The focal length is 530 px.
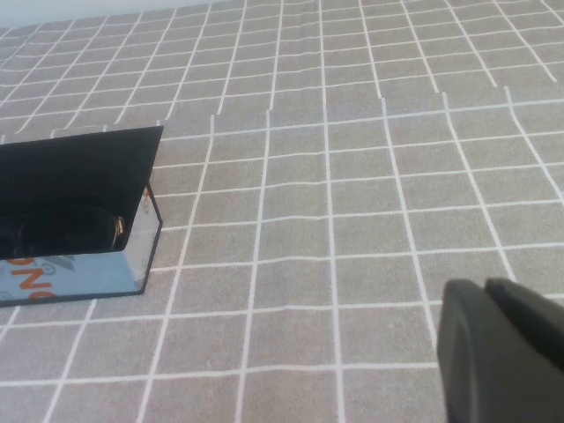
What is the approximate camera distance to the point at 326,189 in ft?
1.266

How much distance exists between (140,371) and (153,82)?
14.68 inches

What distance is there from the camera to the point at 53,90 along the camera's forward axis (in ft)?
1.954

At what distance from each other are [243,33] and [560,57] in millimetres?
350

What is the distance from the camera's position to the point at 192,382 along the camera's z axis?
0.275 meters

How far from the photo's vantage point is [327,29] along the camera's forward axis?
624 mm

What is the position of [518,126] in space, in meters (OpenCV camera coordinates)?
(0.191, -0.071, 0.418)

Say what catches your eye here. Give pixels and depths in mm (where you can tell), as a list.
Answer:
- glasses [62, 231]
- case [79, 172]: 365 mm

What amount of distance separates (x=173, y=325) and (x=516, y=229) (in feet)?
0.714

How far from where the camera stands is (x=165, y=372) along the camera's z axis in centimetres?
28.2

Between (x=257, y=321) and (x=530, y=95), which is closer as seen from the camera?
(x=257, y=321)

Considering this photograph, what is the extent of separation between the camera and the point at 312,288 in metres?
0.314

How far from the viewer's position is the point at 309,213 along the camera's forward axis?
367 millimetres

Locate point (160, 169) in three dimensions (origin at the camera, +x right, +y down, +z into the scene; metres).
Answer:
(-0.093, -0.039, 0.435)

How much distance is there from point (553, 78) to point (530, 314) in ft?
1.453

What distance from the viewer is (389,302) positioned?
0.299 m

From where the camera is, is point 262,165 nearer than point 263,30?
Yes
